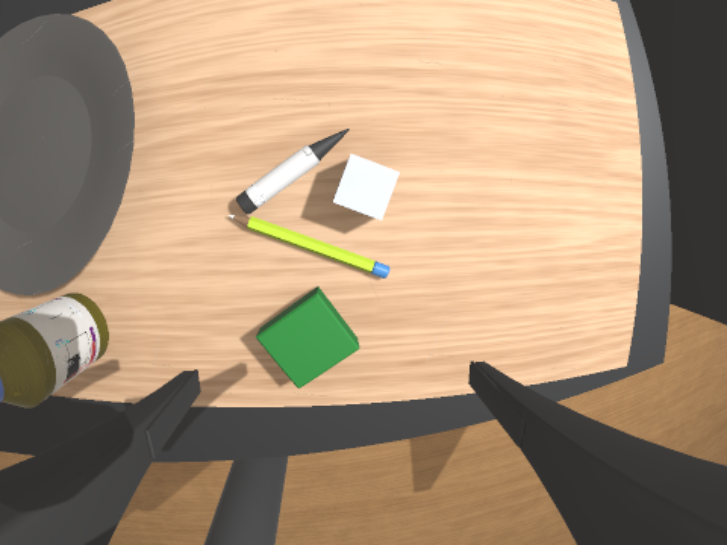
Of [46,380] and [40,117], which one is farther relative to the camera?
[40,117]

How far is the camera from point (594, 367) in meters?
0.310

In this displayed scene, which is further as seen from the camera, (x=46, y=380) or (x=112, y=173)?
(x=112, y=173)

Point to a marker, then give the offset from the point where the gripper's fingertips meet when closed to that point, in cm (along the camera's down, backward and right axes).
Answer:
(287,173), offset (-9.9, -12.0, -4.0)

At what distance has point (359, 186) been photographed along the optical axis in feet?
0.768

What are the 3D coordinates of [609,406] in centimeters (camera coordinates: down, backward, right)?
(41.9, -103.7, 79.0)

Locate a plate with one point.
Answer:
(38, 153)

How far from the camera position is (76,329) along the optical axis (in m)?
0.225

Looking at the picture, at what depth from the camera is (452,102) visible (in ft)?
0.853

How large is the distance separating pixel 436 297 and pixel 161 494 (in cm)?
116.2

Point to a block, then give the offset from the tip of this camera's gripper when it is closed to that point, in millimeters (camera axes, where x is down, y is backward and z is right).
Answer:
[308,338], offset (9, -132, -27)

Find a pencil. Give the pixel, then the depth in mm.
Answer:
(312, 246), 261 mm

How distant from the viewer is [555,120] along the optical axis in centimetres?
26.8

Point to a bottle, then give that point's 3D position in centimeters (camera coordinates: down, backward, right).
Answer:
(35,353), at (5.1, -17.8, -19.9)

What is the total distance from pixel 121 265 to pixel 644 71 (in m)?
0.480

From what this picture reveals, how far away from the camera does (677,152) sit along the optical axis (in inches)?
16.34

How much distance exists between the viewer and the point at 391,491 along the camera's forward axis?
3.324ft

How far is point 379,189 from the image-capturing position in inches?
9.27

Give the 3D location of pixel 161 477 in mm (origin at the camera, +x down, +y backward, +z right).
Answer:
(618, -952, -590)

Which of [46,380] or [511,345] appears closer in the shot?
[46,380]

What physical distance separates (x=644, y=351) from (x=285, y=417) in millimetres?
341

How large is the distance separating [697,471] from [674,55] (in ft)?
1.920
